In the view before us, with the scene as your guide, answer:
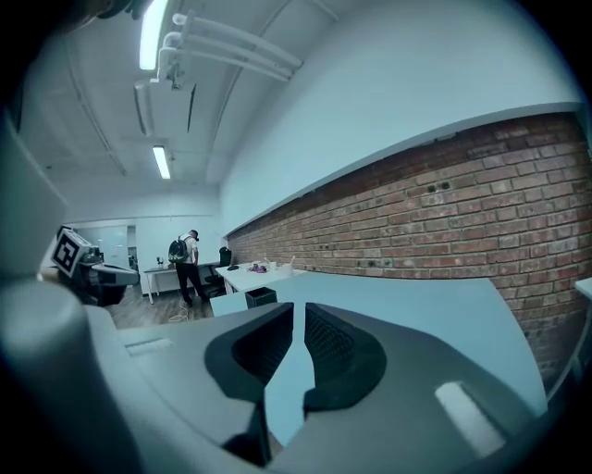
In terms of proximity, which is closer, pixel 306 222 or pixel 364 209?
pixel 364 209

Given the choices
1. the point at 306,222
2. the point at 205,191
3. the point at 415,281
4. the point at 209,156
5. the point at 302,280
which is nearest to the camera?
the point at 415,281

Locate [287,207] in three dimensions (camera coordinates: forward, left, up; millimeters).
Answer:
(1351, 108, 272)

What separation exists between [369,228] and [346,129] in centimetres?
57.5

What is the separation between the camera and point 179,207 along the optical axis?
3146 mm

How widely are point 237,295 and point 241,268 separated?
42.07 inches

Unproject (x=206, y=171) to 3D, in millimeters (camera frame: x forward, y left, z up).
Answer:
(3003, 2319, 1619)

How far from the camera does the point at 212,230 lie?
3.575 m

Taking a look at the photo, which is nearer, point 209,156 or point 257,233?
point 257,233

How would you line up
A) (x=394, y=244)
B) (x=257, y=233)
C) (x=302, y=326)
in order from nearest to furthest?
(x=302, y=326) → (x=394, y=244) → (x=257, y=233)

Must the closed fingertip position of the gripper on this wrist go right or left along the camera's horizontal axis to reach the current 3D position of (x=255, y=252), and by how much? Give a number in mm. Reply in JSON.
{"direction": "left", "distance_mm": 641}

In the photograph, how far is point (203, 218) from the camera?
3.481 meters

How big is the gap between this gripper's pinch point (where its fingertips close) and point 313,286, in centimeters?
71.6

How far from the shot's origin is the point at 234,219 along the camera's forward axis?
96.25 inches

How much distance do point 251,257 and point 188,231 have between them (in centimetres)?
245.7

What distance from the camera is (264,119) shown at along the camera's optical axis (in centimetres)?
139.1

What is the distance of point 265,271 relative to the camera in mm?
1337

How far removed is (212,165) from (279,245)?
279.2 centimetres

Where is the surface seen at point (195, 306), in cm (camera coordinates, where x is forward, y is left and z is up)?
(207.5, 188.8, -131.3)

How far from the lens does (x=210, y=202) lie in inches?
141.28

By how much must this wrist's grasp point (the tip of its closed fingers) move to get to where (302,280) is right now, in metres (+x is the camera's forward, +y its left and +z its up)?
(0.802, -0.038, -0.250)

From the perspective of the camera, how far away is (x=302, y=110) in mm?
893

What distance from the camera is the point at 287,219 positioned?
136.6cm

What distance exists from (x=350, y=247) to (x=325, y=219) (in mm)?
275

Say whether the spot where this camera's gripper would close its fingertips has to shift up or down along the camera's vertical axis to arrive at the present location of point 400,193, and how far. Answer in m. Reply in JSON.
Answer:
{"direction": "up", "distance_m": 0.261}

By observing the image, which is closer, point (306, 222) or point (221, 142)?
point (306, 222)

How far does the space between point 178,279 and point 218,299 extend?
2312mm
